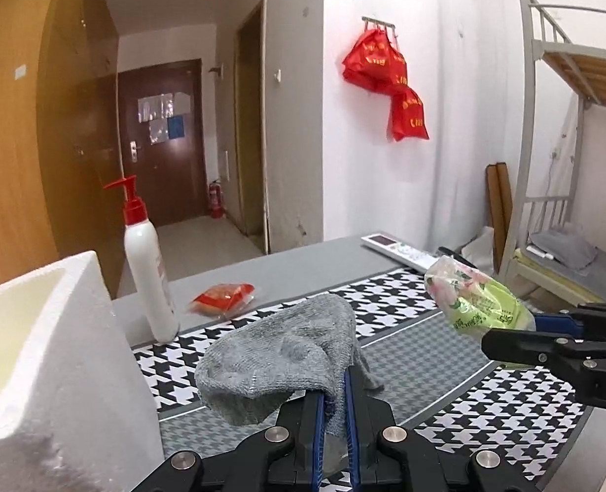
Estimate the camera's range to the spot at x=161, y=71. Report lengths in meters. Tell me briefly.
About 2.93 metres from the camera.
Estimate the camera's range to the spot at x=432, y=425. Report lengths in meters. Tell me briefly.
About 0.21 metres from the camera.
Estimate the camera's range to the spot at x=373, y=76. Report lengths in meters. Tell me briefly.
About 1.20 metres from the camera.
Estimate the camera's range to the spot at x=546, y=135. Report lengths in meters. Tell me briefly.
About 1.55 metres from the camera.
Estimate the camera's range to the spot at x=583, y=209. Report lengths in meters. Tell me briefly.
About 1.39 metres from the camera.
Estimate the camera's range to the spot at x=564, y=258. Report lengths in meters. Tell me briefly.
About 1.06 metres from the camera.
